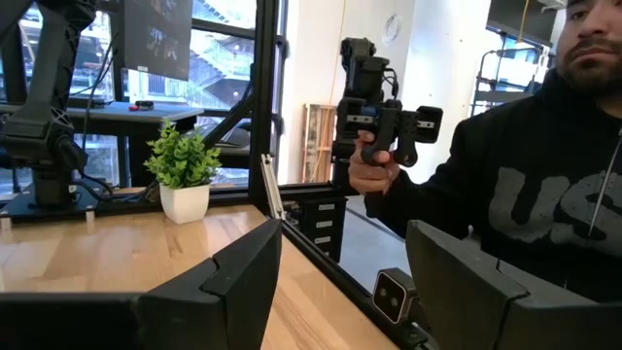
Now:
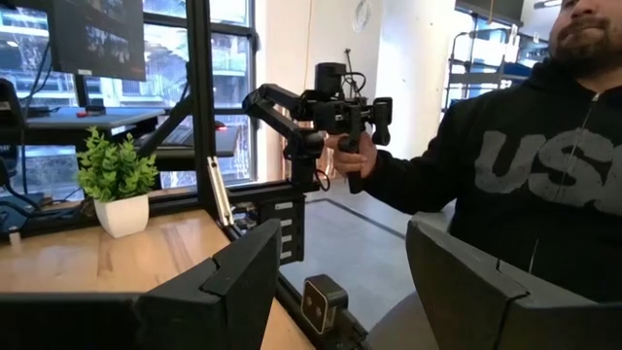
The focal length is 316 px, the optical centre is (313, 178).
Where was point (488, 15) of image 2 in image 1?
[517, 34]
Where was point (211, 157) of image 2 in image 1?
[265, 155]
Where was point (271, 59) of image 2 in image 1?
[299, 68]
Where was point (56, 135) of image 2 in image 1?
[111, 126]
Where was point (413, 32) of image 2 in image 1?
[442, 48]
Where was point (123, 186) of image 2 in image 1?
[190, 175]
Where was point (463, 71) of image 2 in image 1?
[488, 89]
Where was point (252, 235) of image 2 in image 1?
on the gripper
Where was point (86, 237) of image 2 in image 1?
[151, 221]
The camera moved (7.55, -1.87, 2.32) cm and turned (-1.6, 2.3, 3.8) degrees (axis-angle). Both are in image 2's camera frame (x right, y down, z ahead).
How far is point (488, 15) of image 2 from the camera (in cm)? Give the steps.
In image 1: (517, 34)
Lens distortion: small
Without the rotation = (517, 34) rotated by (1.6, -2.3, -3.8) degrees = (492, 14)
Disparity in x = 492 - 488 = 4 px, too small to triangulate
Depth by eye ~ 371.6 cm
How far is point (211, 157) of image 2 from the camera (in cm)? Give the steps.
In image 1: (265, 155)
Lens distortion: small
Without the rotation = (265, 155) rotated by (1.6, -2.3, -3.8) degrees = (250, 150)
Disparity in x = 250 - 211 = 39 px
Pixels from centre = 250 - 313 = -63 px
Depth = (focal length * move right - pixels from centre * move ahead) / disparity = (316 * 7.55 - (-63) * 2.32) / 39 = (2385.8 - (-146.16)) / 39 = 2531.96 / 39 = 64.9 cm
